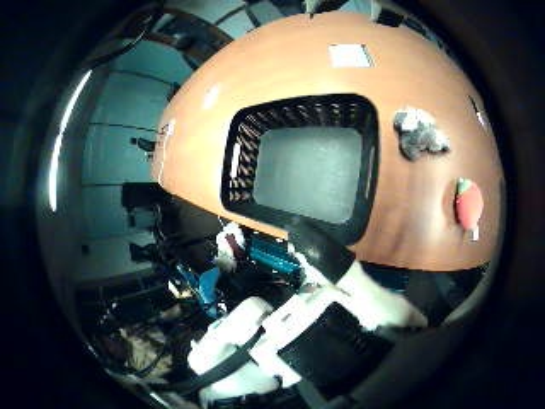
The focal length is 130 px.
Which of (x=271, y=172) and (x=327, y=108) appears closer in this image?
(x=327, y=108)

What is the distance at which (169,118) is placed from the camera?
1.162m

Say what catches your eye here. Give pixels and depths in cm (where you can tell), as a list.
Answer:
- black slatted basket (244,162): 40.4 cm
- grey fluffy toy (419,132)

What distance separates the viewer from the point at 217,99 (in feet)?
1.938

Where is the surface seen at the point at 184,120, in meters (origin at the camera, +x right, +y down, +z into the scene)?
(-0.728, -0.689, 0.839)

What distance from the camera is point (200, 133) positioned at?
2.208 feet

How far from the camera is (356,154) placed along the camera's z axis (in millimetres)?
283

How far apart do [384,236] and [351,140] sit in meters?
0.269

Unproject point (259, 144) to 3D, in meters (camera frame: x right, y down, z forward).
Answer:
(-0.037, -0.205, 0.436)

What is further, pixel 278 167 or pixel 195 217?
pixel 195 217

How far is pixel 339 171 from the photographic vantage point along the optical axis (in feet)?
1.017

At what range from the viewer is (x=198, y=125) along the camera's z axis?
692mm

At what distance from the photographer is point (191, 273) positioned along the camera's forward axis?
0.595 metres

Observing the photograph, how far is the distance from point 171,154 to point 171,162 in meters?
0.093

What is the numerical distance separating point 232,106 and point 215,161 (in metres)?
0.287

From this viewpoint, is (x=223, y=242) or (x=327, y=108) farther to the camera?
(x=223, y=242)

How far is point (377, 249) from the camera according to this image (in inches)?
10.35

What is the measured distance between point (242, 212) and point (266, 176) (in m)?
0.160
